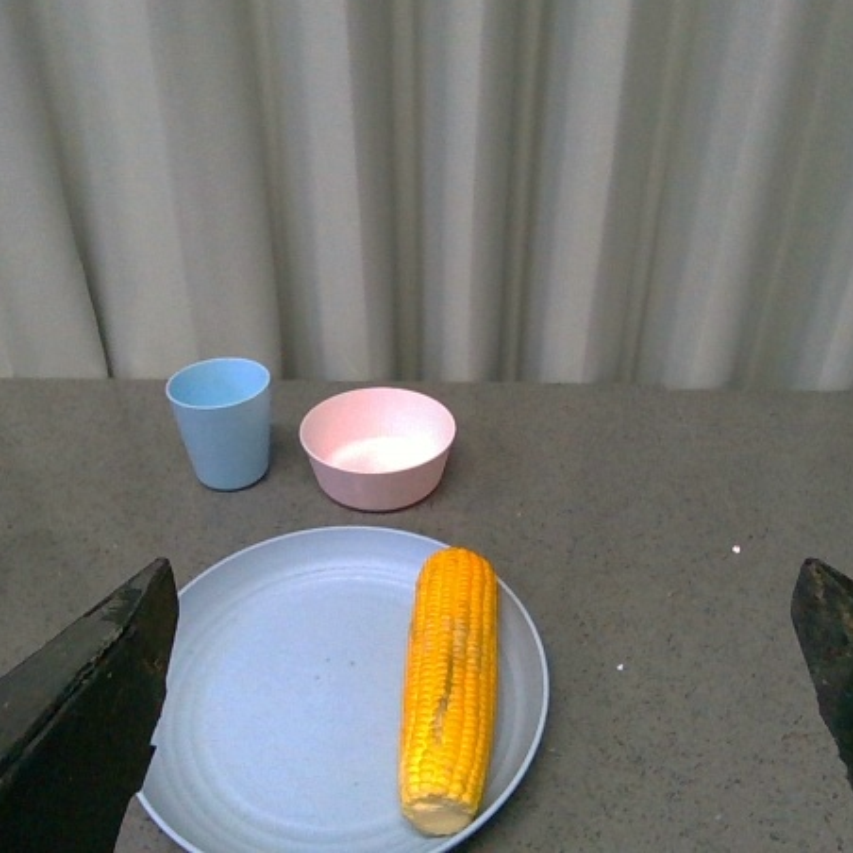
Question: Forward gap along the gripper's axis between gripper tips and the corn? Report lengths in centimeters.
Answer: 15.4

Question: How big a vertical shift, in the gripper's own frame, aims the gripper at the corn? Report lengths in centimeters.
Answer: 23.5 down

